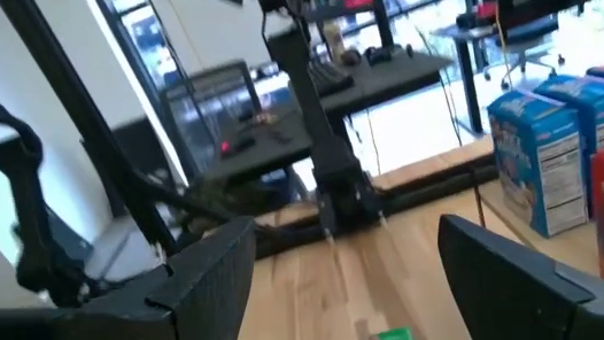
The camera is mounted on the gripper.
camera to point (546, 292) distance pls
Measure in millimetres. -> Around 61 millimetres.
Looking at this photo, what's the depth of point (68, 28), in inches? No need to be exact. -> Around 130 inches.
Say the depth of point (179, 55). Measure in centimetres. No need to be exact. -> Around 344 centimetres.
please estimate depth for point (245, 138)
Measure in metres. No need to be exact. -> Around 1.30 metres.
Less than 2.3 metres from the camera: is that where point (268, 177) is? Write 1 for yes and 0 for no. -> 1
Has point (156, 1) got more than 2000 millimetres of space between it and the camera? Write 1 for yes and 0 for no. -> 1
